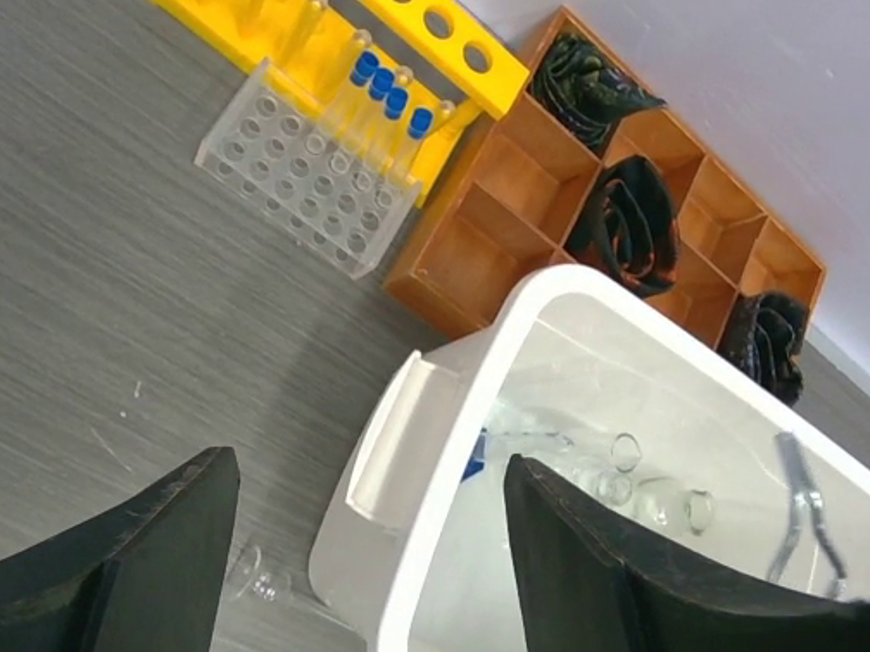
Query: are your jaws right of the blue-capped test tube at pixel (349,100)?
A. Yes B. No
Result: A
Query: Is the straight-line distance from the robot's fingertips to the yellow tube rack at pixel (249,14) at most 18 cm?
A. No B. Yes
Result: A
